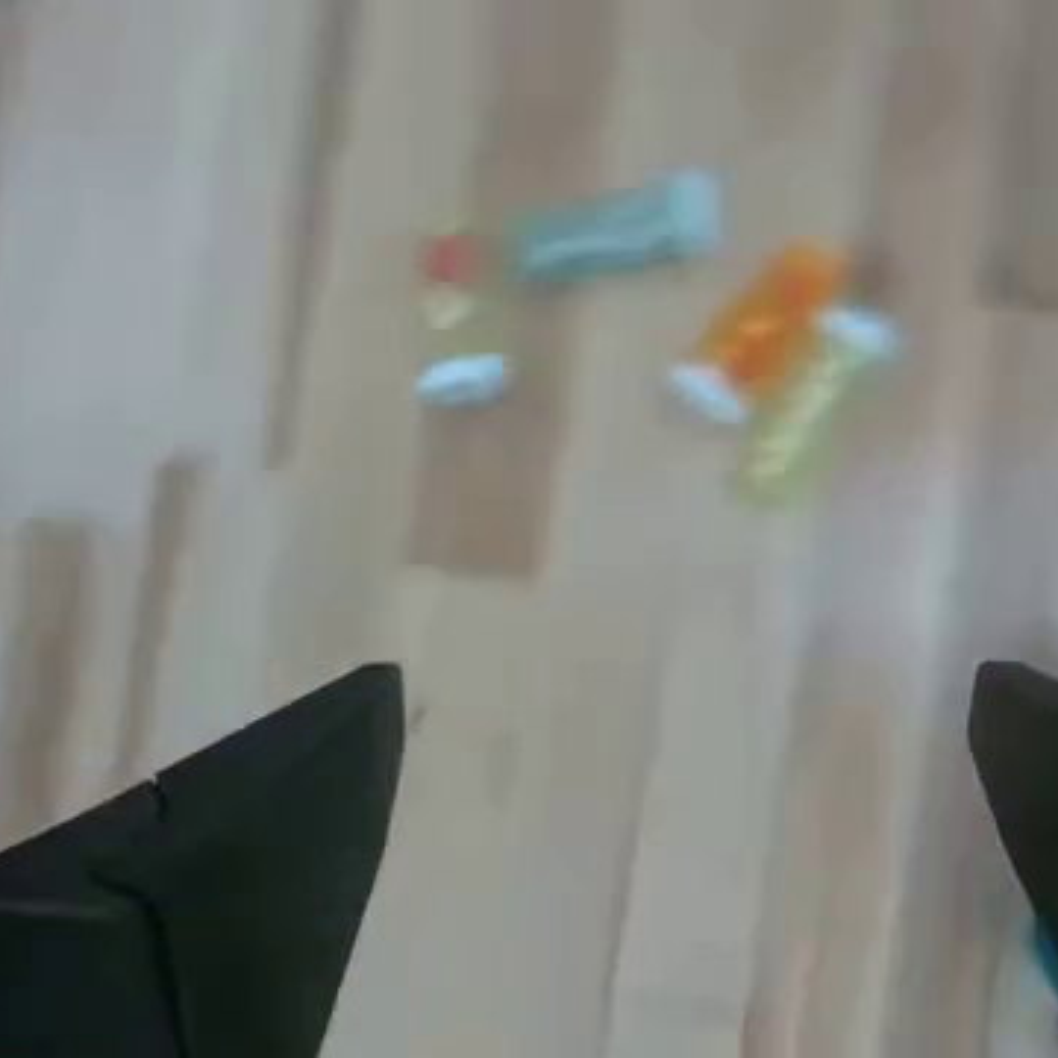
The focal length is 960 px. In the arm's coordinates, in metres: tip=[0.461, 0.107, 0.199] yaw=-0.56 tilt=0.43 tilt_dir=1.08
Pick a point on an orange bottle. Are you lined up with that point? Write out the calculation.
Orange bottle: at (756, 342)
Where the gripper would land: (652, 637)
Gap right in the image: about 0.034 m
Gap up in the image: about 0.097 m
Image right, in the arm's axes = (cos(yaw), sin(yaw)) = (cos(-0.56), sin(-0.56)) = (0.847, -0.531)
Image up, in the arm's axes = (-sin(yaw), cos(yaw)) = (0.531, 0.847)
Move = gap right * image right + gap up * image up = 0.034 * (0.847, -0.531) + 0.097 * (0.531, 0.847) = (0.080, 0.064) m
Goal = tip + move = (0.461, 0.107) + (0.080, 0.064) = (0.541, 0.171) m
Distance to move = sqrt(0.080^2 + 0.064^2) = 0.102 m
Lined up (within 0.02 m)? 0.102 >= 0.02, so no
